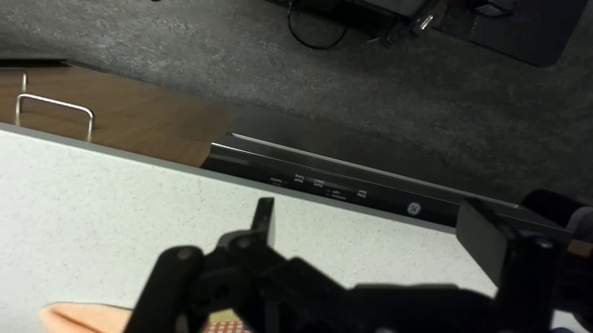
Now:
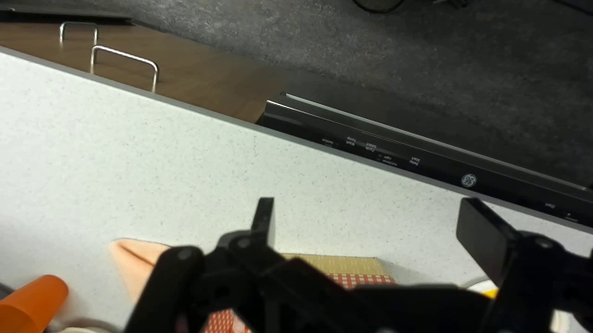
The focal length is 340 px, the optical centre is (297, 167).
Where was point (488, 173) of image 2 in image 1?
[430, 199]
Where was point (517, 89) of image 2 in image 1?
[452, 114]
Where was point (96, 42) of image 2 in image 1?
[25, 88]
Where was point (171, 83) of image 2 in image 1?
[108, 128]
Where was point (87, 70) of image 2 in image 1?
[12, 121]
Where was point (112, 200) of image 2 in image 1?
[43, 262]
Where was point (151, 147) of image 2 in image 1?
[86, 200]
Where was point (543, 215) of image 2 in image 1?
hidden
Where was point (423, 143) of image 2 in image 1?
[369, 174]
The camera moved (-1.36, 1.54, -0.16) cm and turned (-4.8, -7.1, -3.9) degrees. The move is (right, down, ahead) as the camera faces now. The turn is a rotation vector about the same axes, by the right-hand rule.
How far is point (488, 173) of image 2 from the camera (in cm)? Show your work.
In image 1: (430, 199)
Lens distortion: small
Without the rotation = (430, 199) rotated by (4.8, 7.1, 3.9) degrees = (479, 182)
Shift in x = 479 - 488 = -9 px, too small to triangulate
Estimated depth ≈ 49.7 cm
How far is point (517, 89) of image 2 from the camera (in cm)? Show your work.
In image 1: (452, 114)
Lens distortion: small
Without the rotation = (452, 114) rotated by (4.8, 7.1, 3.9) degrees = (514, 93)
Shift in y = 93 - 89 = 4 px, too small to triangulate
Estimated depth ≈ 127.4 cm
